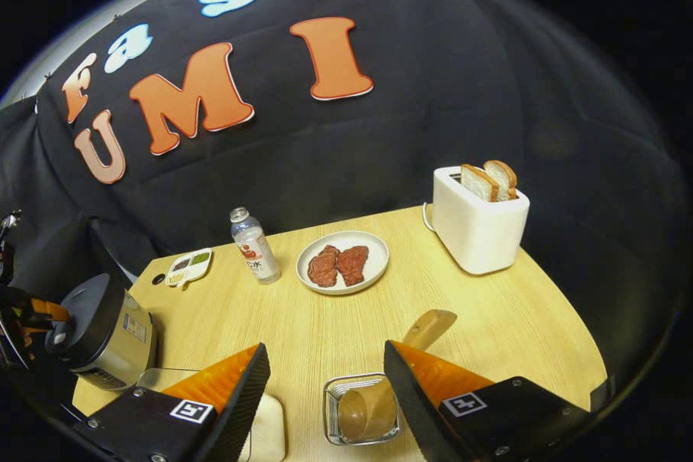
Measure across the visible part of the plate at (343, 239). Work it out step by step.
Actual size ≈ 20.5 cm
Opposite edges: (297, 271), (388, 253)
Size in the image = √((388 - 297)² + (271 - 253)²) = 93 px
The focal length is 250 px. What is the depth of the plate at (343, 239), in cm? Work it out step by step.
Distance = focal length × actual size / size in the image = 250 × 20.5 / 93 = 55.1 cm
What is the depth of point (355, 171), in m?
0.677
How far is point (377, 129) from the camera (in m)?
0.599
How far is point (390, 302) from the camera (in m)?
0.414
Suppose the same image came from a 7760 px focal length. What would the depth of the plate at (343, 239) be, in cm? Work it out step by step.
Distance = focal length × actual size / size in the image = 7760 × 20.5 / 93 = 1710.5 cm
